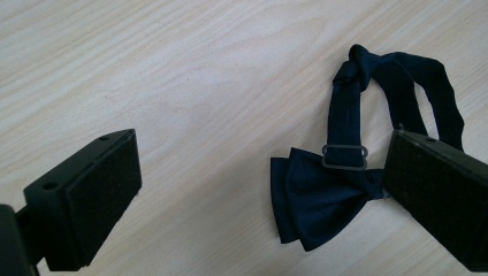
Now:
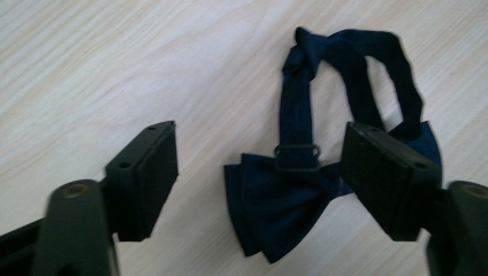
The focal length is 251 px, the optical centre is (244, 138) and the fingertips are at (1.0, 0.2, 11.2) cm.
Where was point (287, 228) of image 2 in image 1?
[325, 221]
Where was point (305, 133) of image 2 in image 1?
[354, 136]
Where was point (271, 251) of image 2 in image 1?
[307, 240]
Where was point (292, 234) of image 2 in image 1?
[329, 227]
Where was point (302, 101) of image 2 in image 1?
[353, 108]
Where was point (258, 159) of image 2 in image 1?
[306, 154]
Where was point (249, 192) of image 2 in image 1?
[293, 183]
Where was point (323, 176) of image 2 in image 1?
[365, 177]
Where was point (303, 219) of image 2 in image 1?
[340, 215]
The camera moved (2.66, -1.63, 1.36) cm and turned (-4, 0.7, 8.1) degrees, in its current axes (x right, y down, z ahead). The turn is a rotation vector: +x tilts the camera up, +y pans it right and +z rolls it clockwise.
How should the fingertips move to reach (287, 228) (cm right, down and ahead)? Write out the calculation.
Match in image 1: (325, 221)
Lens distortion: small
Without the rotation = (325, 221) rotated by (4, -0.7, -8.1) degrees = (330, 190)
Shift in x = 330 - 287 = 43 px
Pixels from centre = 330 - 244 = 86 px
Depth = (focal length · move right - pixels from centre · move ahead) / shift = (251 · 2.66 - 86 · 1.36) / 43 = (667.66 - 116.96) / 43 = 550.7 / 43 = 12.8 cm
Right of the camera = (x - centre x) · depth / focal length = (287 - 244) · 12.8 / 251 = 2.2 cm
Down from the camera = (y - centre y) · depth / focal length = (228 - 138) · 12.8 / 251 = 4.6 cm
Offset = (right, down, depth) - fingertips = (2.2, 4.6, 12.8) - (1.0, 0.2, 11.2) = (1.2, 4.4, 1.6) cm
Between the fingers? no
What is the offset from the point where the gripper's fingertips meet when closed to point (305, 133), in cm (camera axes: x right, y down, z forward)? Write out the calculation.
Match in image 1: (354, 136)
Lens distortion: small
Without the rotation = (354, 136) rotated by (4, -0.7, -8.1) degrees = (348, 103)
Shift in x = 348 - 305 = 43 px
Pixels from centre = 348 - 244 = 104 px
Depth = (focal length · move right - pixels from centre · move ahead) / shift = (251 · 2.66 - 104 · 1.36) / 43 = (667.66 - 141.44) / 43 = 526.22 / 43 = 12.2 cm
Right of the camera = (x - centre x) · depth / focal length = (305 - 244) · 12.2 / 251 = 3.0 cm
Down from the camera = (y - centre y) · depth / focal length = (133 - 138) · 12.2 / 251 = -0.2 cm
Offset = (right, down, depth) - fingertips = (3.0, -0.2, 12.2) - (1.0, 0.2, 11.2) = (2.0, -0.4, 1.0) cm
Between the fingers? maybe
